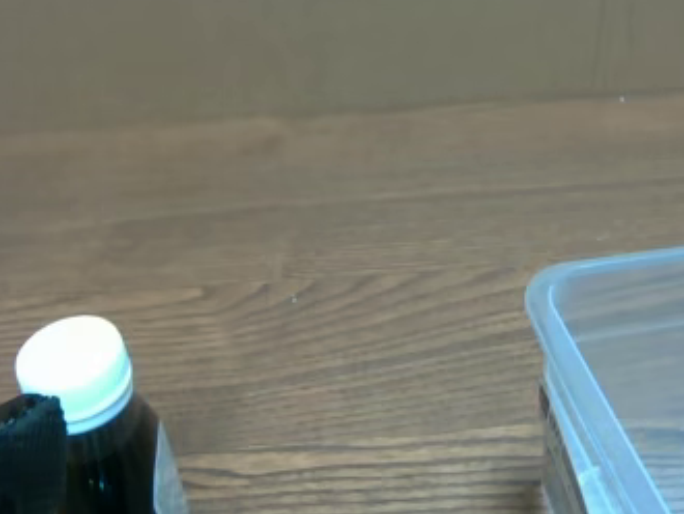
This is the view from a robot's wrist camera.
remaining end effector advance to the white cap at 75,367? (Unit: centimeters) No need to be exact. Looks like 8 centimeters.
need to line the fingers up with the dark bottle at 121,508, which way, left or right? From what I can see, left.
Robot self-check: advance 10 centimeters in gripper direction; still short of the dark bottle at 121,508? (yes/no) no
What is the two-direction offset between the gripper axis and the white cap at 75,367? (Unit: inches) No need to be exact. The gripper should go 3 inches to the left and 2 inches down.
